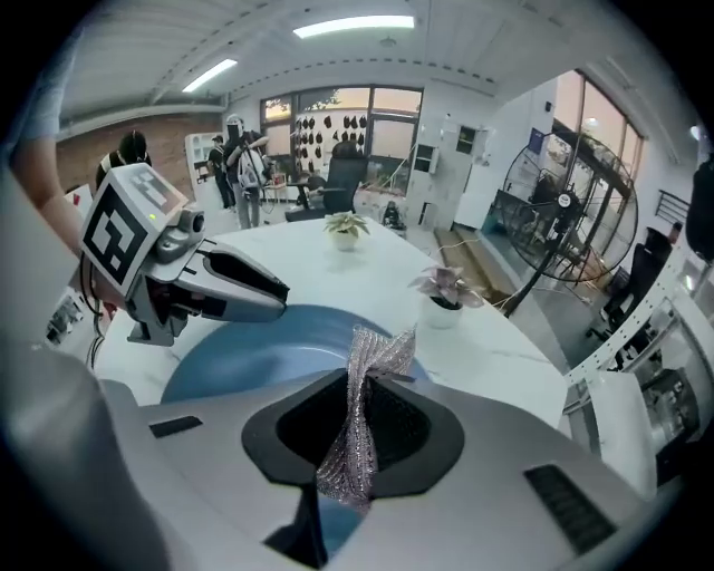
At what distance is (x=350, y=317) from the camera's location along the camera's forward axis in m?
0.188

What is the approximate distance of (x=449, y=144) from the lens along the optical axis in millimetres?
1865

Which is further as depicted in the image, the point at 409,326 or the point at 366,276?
the point at 366,276

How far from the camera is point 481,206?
2215mm

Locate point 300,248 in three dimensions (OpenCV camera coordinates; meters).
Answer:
(-0.125, -0.090, 0.369)

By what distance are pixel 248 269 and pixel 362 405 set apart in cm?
17.6

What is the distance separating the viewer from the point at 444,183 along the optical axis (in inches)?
88.03

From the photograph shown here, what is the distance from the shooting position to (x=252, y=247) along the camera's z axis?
357 mm

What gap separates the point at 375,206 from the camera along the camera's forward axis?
2.763 metres

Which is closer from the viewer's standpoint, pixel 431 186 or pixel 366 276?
pixel 366 276

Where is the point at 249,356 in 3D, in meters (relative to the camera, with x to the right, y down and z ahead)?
(-0.120, 0.078, 0.164)

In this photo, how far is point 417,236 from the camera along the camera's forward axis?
2.464m

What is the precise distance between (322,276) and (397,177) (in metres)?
3.173

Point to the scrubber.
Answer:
[368, 400]

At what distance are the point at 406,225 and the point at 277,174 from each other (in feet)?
10.195

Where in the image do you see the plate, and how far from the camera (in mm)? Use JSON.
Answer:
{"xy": [268, 347], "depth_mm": 177}

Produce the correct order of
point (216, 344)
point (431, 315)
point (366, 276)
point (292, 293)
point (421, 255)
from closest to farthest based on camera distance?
point (216, 344) < point (431, 315) < point (292, 293) < point (366, 276) < point (421, 255)

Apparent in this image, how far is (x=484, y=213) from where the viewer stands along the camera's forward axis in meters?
2.249

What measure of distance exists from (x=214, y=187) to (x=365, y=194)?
3017 millimetres
